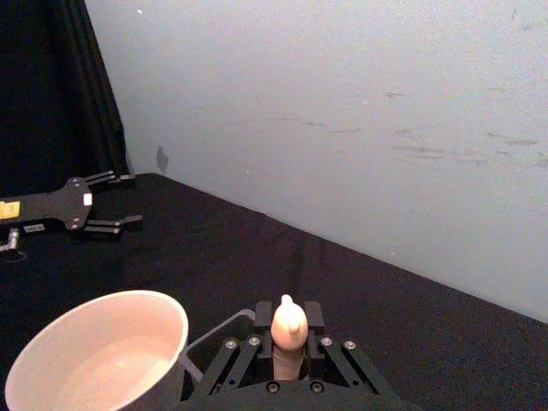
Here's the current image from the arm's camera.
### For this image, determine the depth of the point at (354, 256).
46.7 cm

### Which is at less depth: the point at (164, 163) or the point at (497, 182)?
the point at (497, 182)

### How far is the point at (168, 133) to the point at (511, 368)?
73.1 cm

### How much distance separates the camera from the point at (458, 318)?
35.2 cm

